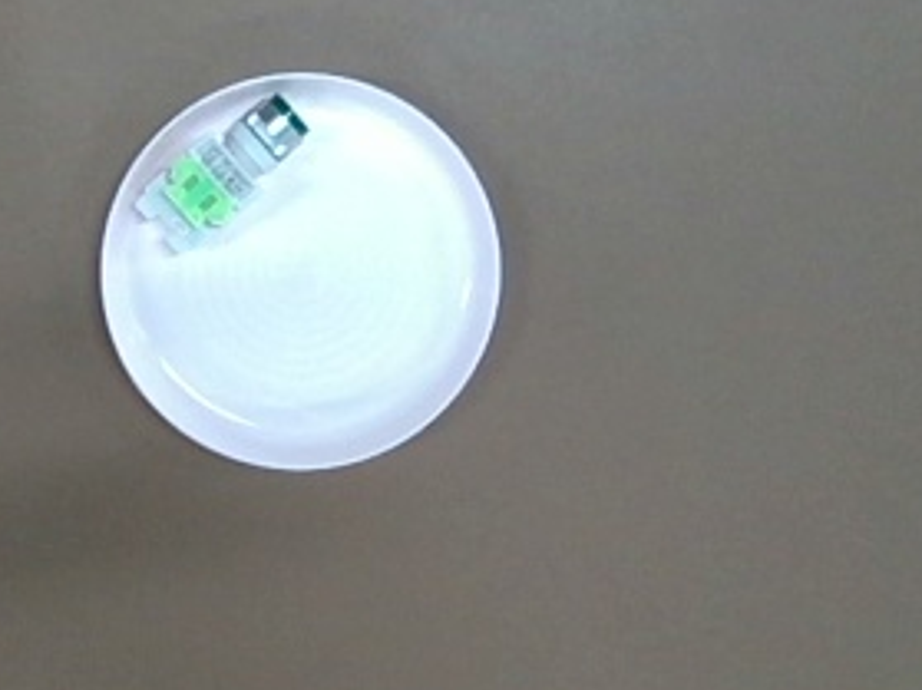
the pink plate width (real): 7 in
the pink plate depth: 24 in
